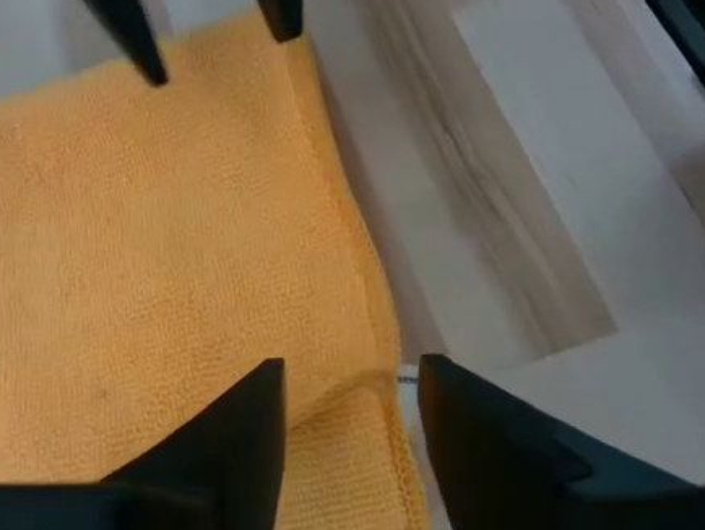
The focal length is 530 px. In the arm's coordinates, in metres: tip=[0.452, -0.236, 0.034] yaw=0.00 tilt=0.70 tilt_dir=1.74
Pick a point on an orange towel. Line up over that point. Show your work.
Orange towel: pixel (56, 260)
Spot straight below the gripper: (357, 401)
Error right in the image: about -0.093 m
Error up in the image: about 0.045 m
Image right, in the arm's axes = (cos(yaw), sin(yaw)) = (cos(0.00), sin(0.00)) = (1.000, 0.000)
Image up, in the arm's axes = (-sin(yaw), cos(yaw)) = (0.000, 1.000)
Move = error right * image right + error up * image up = -0.093 * (1.000, 0.000) + 0.045 * (0.000, 1.000) = (-0.093, 0.045) m
New position = tip + move = (0.452, -0.236) + (-0.093, 0.045) = (0.359, -0.191) m
Distance to move = sqrt((-0.093)^2 + 0.045^2) = 0.103 m
Lined up to begin with (within 0.02 m)? 0.103 >= 0.02, so no
